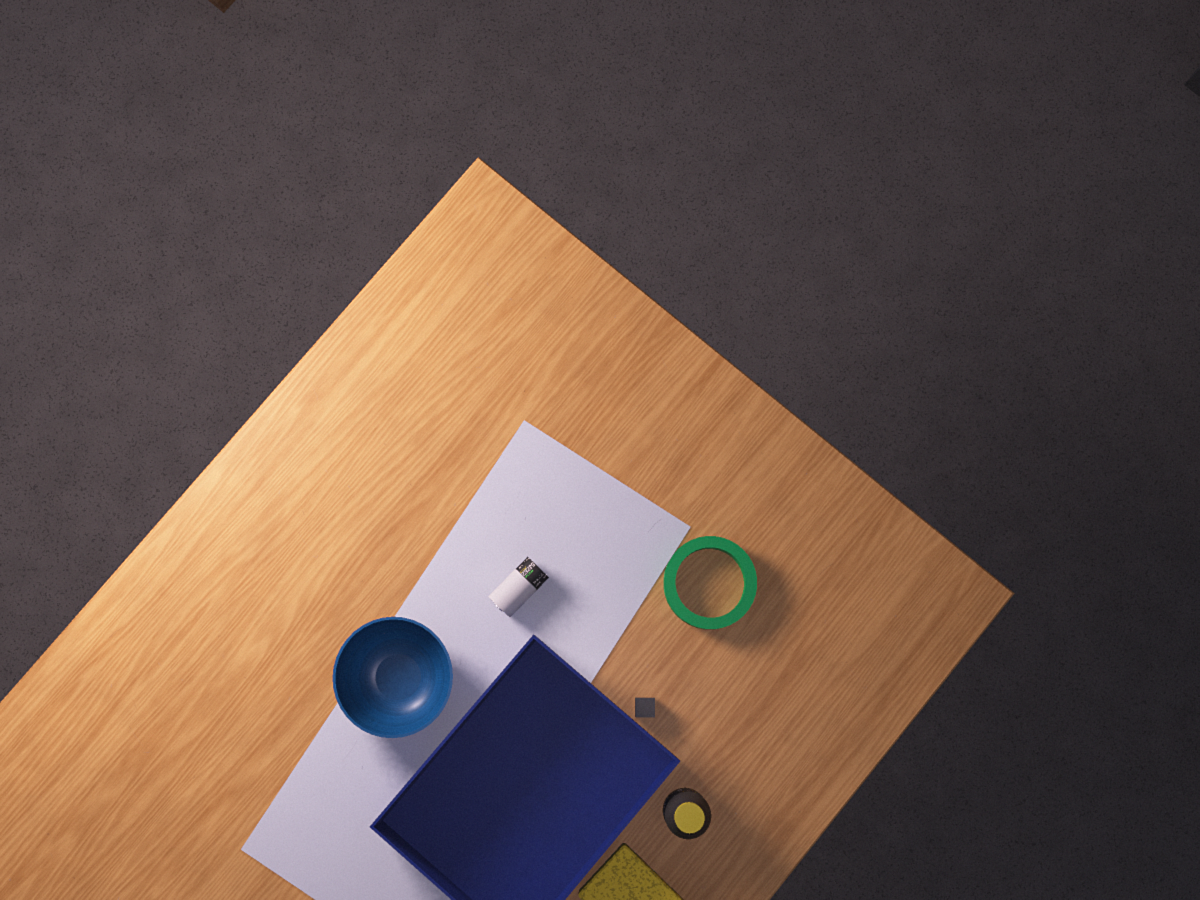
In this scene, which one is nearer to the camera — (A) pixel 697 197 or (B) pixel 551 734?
(B) pixel 551 734

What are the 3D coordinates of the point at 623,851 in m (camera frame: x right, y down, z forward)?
(0.025, 0.423, 1.716)

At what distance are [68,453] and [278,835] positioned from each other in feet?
4.024

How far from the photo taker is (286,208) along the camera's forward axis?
2.821m

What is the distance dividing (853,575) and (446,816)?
1.682ft

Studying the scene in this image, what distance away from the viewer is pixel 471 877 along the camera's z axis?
173.9 centimetres

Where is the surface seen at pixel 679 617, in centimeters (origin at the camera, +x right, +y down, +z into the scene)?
(8.6, 18.2, 176.7)

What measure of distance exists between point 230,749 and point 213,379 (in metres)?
1.141

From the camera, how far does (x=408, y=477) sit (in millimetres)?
1803

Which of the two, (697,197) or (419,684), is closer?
(419,684)

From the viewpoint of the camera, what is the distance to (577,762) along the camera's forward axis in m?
1.756

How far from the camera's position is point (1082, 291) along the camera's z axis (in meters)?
2.800

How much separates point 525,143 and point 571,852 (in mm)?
1462

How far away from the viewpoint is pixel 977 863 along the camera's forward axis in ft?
8.753

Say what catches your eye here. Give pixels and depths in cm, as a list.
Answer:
- block (644, 707): 174.7 cm
- bowl (392, 677): 176.7 cm

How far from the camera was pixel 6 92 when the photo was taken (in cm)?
285.1

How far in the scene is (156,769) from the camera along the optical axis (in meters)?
1.759
